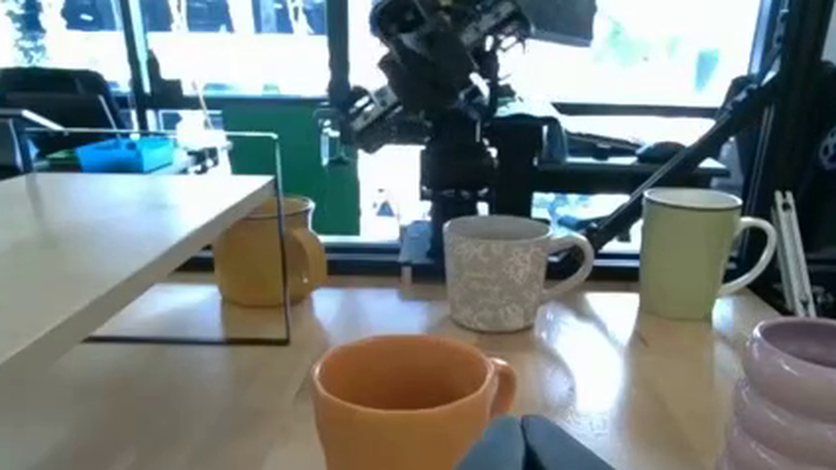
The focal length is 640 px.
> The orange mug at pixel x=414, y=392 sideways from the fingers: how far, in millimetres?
33mm left
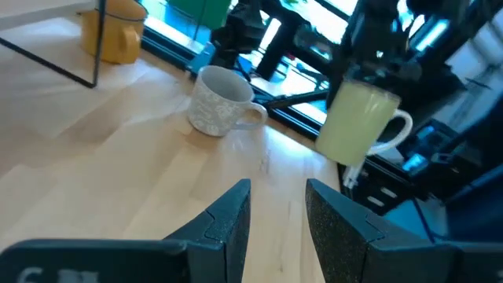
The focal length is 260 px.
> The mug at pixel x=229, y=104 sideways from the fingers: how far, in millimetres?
51mm left
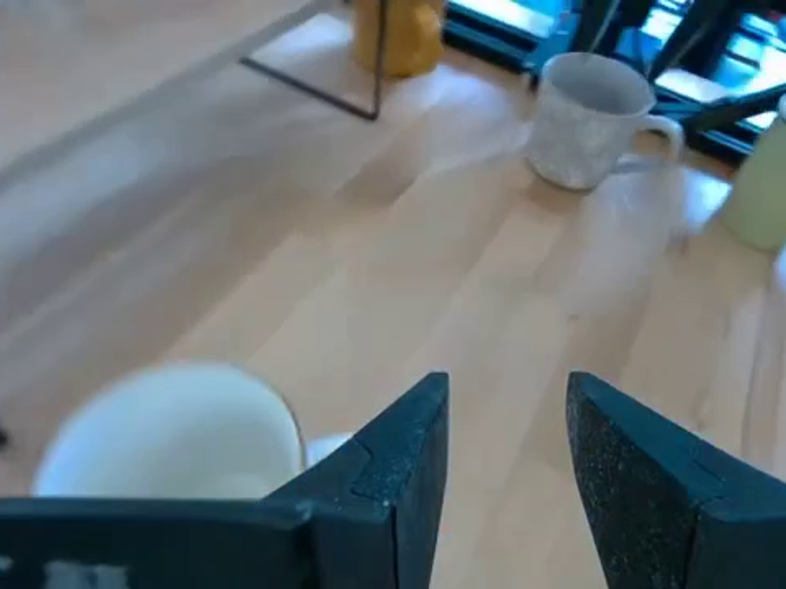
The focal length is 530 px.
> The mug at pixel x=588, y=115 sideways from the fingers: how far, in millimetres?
103mm right
